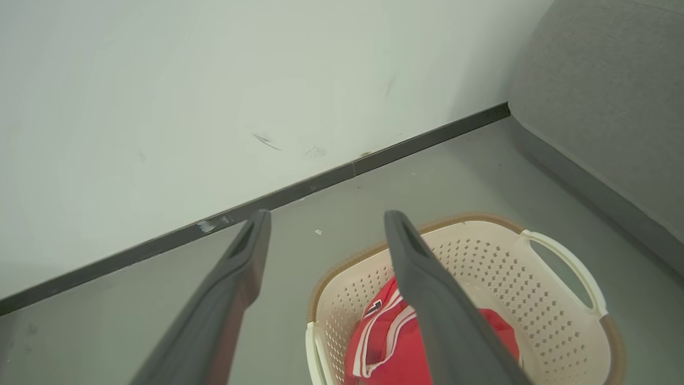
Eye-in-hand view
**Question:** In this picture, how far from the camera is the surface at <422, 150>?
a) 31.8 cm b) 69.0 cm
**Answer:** b

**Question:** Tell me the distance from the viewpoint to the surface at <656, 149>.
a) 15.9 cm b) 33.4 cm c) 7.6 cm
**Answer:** b

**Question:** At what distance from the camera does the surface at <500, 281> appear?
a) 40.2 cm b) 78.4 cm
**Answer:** a

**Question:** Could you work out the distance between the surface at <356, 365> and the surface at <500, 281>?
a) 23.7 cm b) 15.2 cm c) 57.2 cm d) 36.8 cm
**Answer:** a

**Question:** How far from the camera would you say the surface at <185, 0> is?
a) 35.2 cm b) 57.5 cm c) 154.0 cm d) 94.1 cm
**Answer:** a

